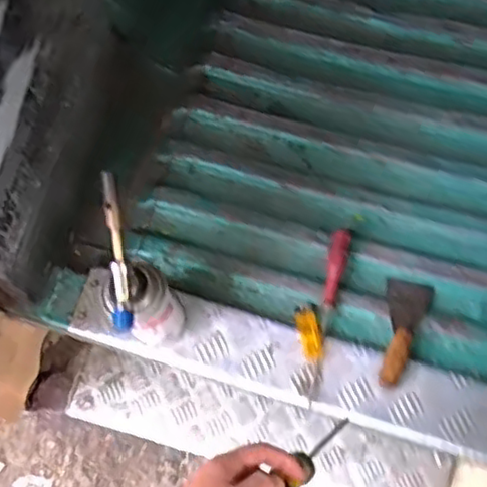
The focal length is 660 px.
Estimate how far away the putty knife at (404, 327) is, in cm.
80.4
